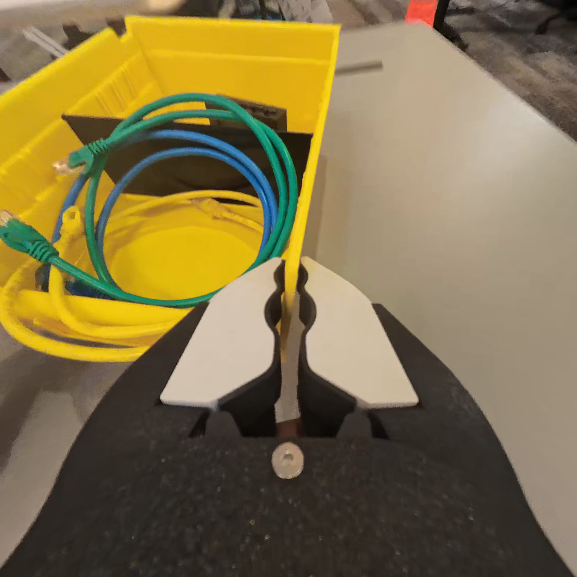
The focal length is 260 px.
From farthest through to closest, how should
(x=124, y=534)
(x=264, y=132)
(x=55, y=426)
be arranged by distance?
1. (x=55, y=426)
2. (x=264, y=132)
3. (x=124, y=534)

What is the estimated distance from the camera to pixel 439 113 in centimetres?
33.7

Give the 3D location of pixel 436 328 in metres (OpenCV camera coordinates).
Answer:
(0.114, 0.029, 0.200)

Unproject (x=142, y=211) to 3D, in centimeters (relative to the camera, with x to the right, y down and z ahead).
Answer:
(-13.8, -7.4, 24.7)

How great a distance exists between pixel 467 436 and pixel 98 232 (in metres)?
0.241

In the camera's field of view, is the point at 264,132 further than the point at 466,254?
No

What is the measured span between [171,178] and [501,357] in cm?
30.3

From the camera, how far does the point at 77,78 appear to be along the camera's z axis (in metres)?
0.209

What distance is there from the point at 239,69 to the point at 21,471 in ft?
1.240

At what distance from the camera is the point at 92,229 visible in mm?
189

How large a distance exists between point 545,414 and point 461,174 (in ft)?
0.770

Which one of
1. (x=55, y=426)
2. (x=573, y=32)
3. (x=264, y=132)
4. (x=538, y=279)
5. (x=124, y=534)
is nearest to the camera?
(x=124, y=534)

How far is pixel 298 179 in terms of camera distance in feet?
0.731

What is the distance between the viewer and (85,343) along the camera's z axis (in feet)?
0.641

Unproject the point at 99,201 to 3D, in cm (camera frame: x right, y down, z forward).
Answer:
(-17.2, -8.0, 23.7)

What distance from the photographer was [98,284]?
0.511ft

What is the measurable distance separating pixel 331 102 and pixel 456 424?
442mm

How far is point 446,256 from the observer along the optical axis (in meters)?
0.230

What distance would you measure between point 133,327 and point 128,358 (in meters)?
0.017

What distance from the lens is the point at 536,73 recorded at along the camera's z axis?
1603 millimetres

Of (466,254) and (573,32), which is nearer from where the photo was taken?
(466,254)

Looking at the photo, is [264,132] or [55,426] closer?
[264,132]

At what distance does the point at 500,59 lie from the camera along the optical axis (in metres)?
1.728
